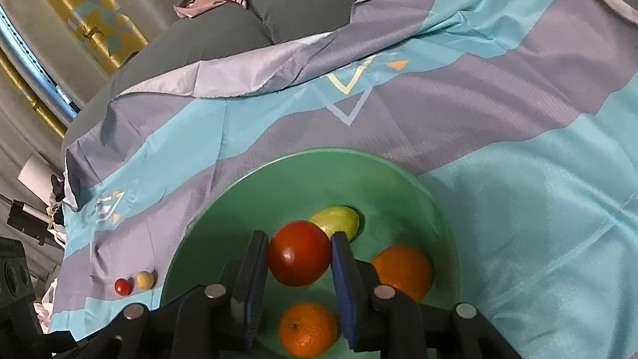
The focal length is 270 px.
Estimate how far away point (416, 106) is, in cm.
29.2
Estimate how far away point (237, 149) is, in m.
0.39
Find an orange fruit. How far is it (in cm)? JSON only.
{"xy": [306, 327], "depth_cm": 16.1}
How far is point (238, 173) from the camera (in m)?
0.33
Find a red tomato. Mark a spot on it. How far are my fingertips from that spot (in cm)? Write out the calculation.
Where the fingertips would meet: pixel (303, 246), depth: about 12.9 cm
Red tomato: pixel (299, 250), depth: about 10.9 cm
Forward = object depth - fingertip depth = 10.9 - 12.9 = -2.0 cm
Right of the fingertips: about -0.2 cm
Down from the fingertips: about -0.4 cm
Total distance = sqrt(forward^2 + right^2 + down^2) = sqrt((-2.0)^2 + (-0.2)^2 + (-0.4)^2) = 2.0 cm
